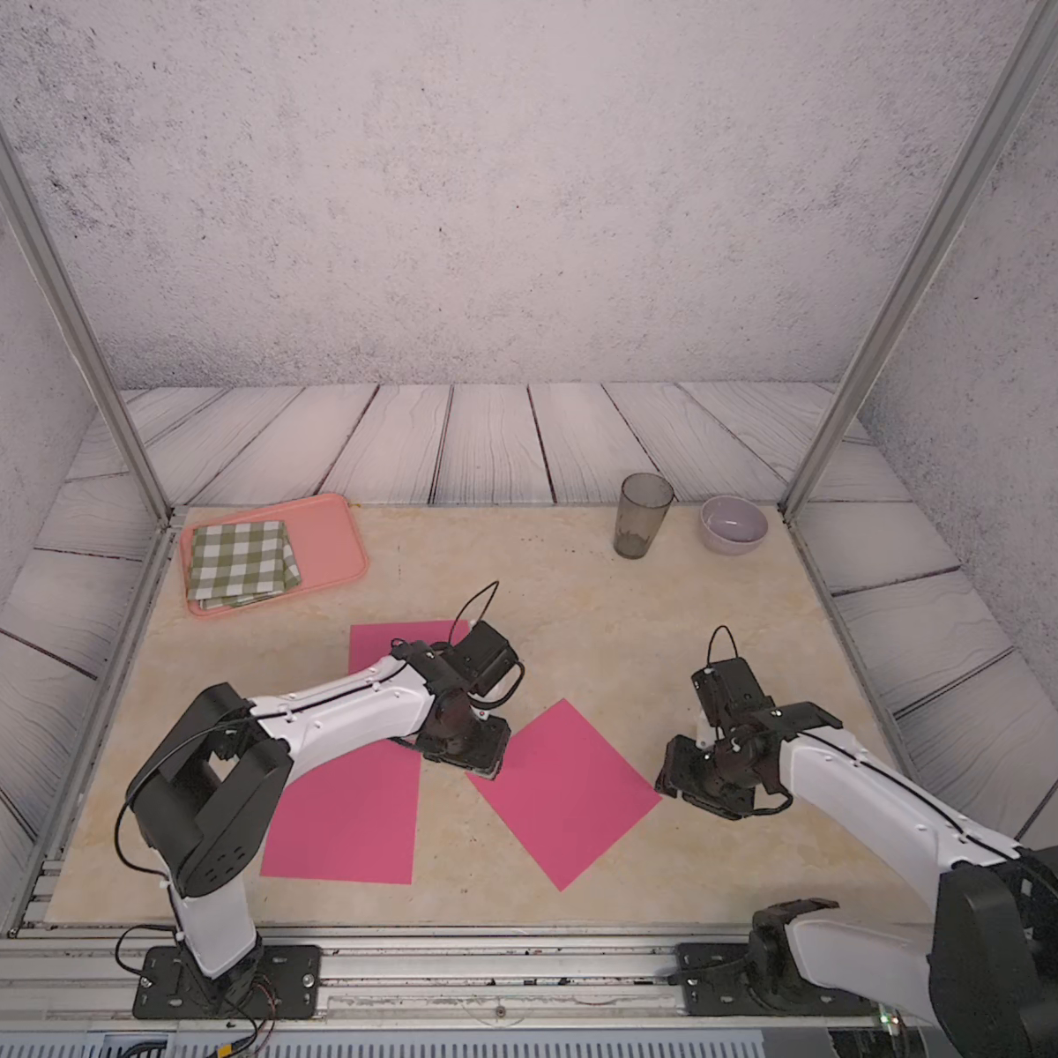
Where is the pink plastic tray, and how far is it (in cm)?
(325, 546), 117.5 cm
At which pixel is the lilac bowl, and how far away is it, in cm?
(727, 525), 116.3 cm
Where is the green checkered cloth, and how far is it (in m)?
(231, 564), 1.144 m
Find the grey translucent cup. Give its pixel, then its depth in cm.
(645, 498), 106.7 cm
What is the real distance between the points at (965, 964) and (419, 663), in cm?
44.7
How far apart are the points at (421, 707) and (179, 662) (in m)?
0.580
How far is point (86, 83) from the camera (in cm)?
77.4
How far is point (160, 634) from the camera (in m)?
1.070
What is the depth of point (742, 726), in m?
0.647
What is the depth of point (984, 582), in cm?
84.0
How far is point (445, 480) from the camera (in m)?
1.242
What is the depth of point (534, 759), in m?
0.963
